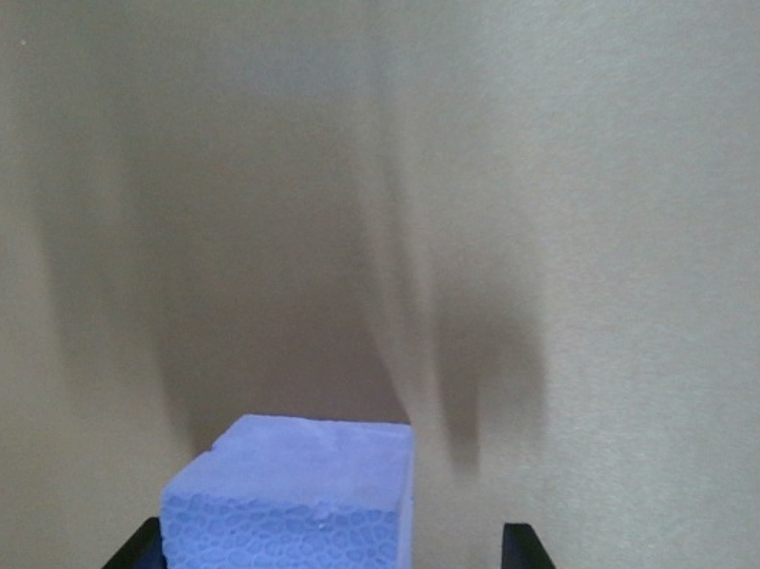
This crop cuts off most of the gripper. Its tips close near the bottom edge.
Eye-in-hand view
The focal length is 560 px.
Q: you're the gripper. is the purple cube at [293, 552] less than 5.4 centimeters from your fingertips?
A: Yes.
